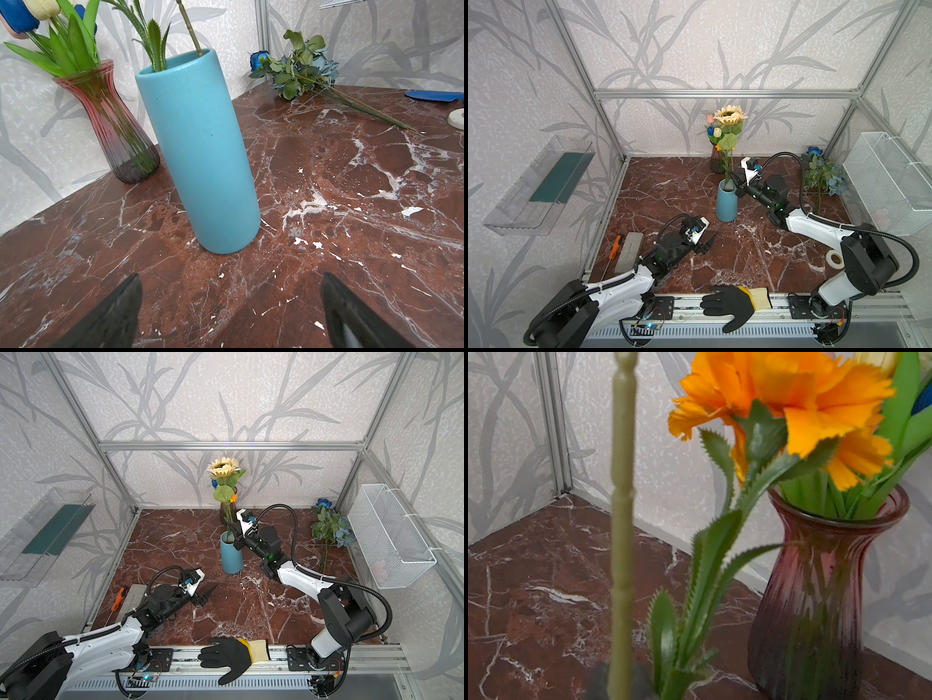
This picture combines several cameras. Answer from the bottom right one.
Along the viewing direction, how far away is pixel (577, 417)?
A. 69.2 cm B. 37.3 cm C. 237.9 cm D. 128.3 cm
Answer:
A
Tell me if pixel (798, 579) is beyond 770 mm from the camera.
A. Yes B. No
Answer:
B
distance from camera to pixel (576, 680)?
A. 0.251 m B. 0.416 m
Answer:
B
